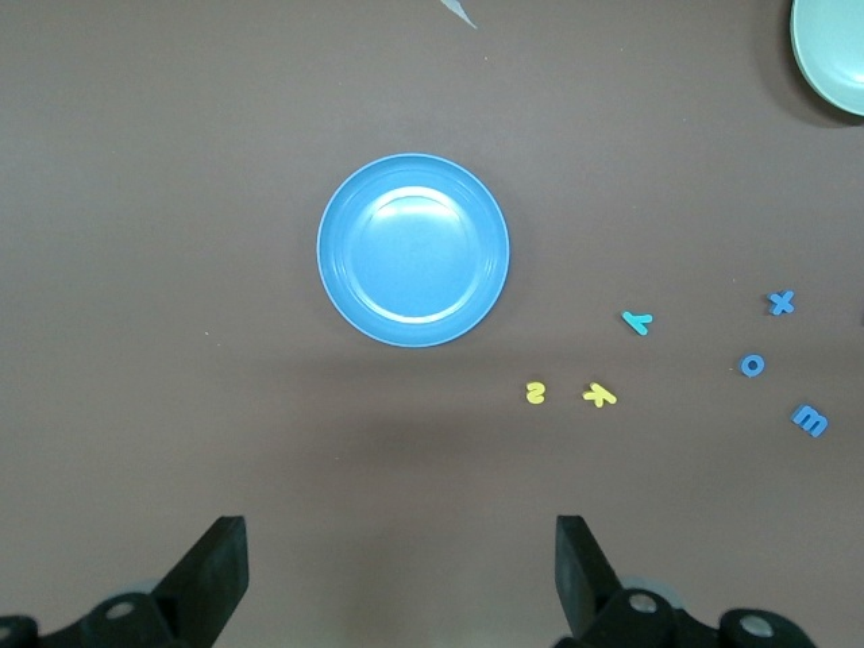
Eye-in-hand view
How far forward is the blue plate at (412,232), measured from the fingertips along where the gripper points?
Around 40.0cm.

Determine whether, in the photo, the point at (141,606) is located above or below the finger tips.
Below.

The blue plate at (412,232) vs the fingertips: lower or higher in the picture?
Higher.

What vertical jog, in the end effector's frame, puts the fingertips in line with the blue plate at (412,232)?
Up by 13.0cm.

